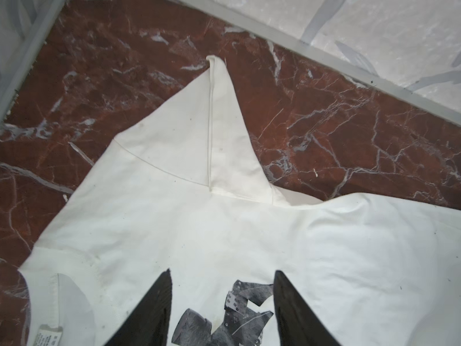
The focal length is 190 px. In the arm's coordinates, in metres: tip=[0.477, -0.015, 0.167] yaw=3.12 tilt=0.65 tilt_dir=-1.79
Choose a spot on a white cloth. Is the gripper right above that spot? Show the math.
White cloth: at (391, 264)
Where the gripper would land: (202, 237)
Gap right in the picture: about 0.268 m
Gap up in the picture: about -0.042 m
Picture right, in the arm's axes = (cos(yaw), sin(yaw)) = (cos(3.12), sin(3.12)) = (-1.000, 0.022)
Picture up, in the arm's axes = (-sin(yaw), cos(yaw)) = (-0.022, -1.000)
Move = gap right * picture right + gap up * picture up = 0.268 * (-1.000, 0.022) + (-0.042) * (-0.022, -1.000) = (-0.267, 0.048) m
Goal = tip + move = (0.477, -0.015) + (-0.267, 0.048) = (0.210, 0.033) m
Distance to move = sqrt((-0.267)^2 + 0.048^2) = 0.271 m
Lined up (within 0.02 m)? 0.271 >= 0.02, so no
